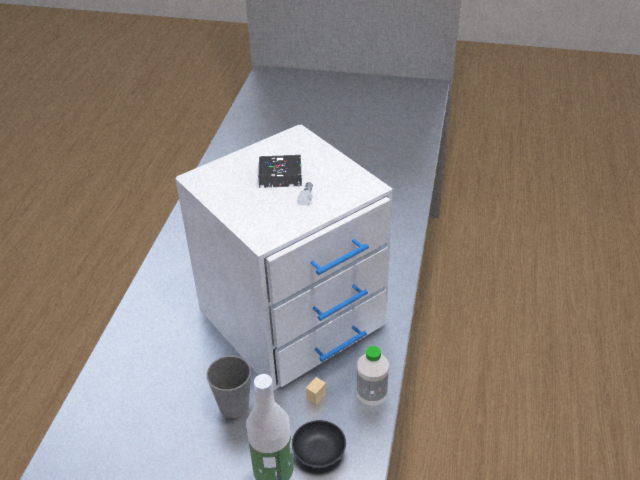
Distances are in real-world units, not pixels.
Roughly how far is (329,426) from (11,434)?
4.034ft

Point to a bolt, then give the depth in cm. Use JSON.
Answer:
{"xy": [306, 194], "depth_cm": 145.7}

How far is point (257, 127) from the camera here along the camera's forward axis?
240.5 centimetres

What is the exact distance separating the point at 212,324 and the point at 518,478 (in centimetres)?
100.0

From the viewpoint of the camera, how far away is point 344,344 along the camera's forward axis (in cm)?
161.2

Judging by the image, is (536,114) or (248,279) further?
(536,114)

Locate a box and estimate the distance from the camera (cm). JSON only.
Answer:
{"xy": [280, 171], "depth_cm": 151.0}

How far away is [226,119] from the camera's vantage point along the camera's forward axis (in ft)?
8.02

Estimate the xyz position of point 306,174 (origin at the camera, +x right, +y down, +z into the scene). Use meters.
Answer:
(-0.028, -0.134, 1.549)

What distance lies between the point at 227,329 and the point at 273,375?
173mm

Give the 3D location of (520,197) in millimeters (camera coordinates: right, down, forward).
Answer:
(818, -173, 3086)

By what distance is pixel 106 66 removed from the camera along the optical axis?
4029mm

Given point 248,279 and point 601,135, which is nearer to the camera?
point 248,279

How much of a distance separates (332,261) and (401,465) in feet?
3.16

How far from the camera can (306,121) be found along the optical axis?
2424mm

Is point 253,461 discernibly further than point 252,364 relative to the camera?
No

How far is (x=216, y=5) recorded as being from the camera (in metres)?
4.36

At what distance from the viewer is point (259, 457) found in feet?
4.40

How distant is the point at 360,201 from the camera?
4.844ft
